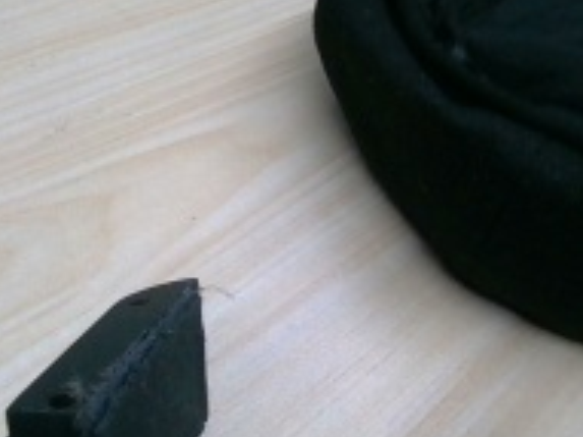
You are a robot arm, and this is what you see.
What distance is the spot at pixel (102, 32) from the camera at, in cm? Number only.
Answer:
25.7
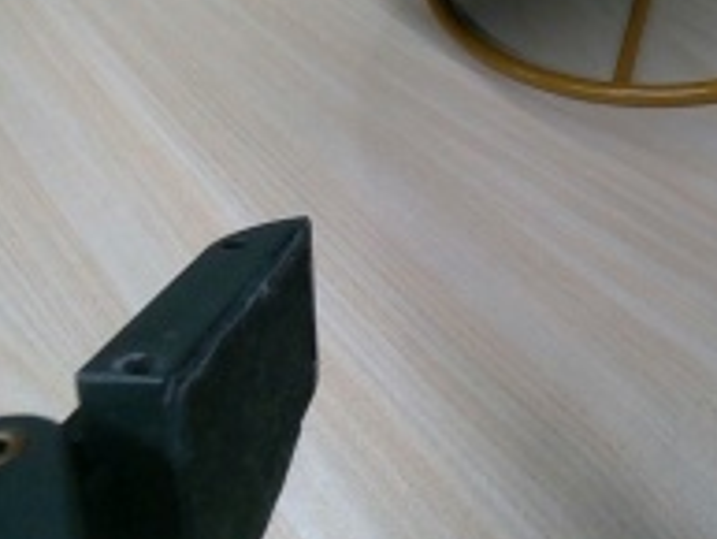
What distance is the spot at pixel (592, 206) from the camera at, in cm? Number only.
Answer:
18.8
